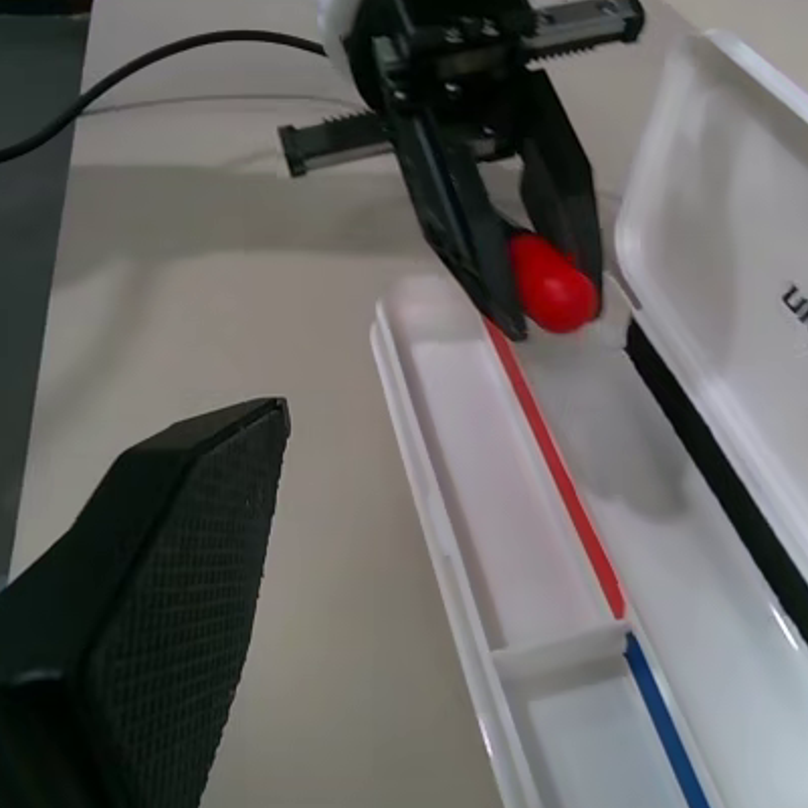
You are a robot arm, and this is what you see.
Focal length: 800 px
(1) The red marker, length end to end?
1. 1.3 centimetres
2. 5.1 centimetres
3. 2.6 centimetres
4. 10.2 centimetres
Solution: 3.
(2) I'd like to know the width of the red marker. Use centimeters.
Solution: 1.7 centimetres.
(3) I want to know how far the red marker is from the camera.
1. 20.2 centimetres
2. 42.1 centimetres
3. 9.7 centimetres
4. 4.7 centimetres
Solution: 1.
